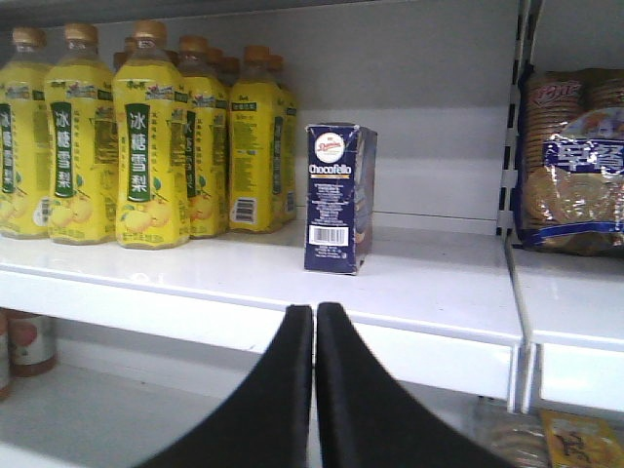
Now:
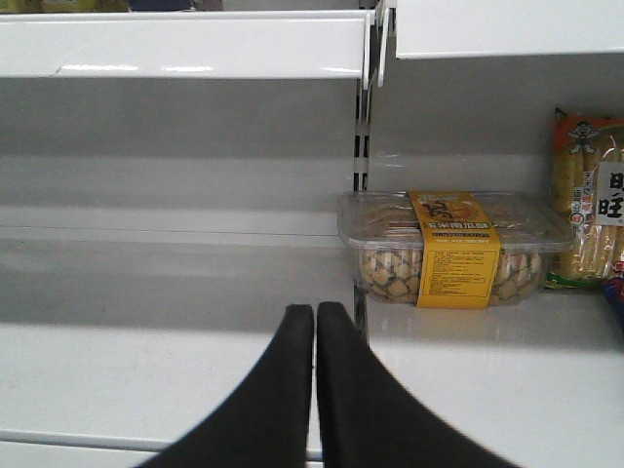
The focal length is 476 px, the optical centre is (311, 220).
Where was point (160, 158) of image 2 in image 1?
hidden
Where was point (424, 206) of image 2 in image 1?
[557, 437]
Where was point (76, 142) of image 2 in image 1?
hidden
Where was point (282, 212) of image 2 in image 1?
hidden
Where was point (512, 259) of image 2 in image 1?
out of view
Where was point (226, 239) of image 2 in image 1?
hidden
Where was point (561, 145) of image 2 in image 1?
out of view
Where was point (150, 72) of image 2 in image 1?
hidden
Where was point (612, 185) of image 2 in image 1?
out of view
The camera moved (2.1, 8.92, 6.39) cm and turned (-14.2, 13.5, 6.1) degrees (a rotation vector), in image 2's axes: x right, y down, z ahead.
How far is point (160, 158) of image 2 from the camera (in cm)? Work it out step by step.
In image 1: hidden, so can't triangulate
Depth by eye: about 64.3 cm
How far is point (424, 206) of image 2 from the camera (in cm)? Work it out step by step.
In image 1: (557, 437)
Lens distortion: small
Corrected for the turn = (557, 437) rotated by (14.2, -13.5, -6.1) degrees = (429, 277)
Shift in y = 277 - 206 = 71 px
Pixels from centre = 277 - 220 = 57 px
Depth = (focal length * move down - pixels from centre * move ahead) / shift = (476 * 8.92 - 57 * 6.39) / 71 = (4245.92 - 364.23) / 71 = 3881.69 / 71 = 54.7 cm
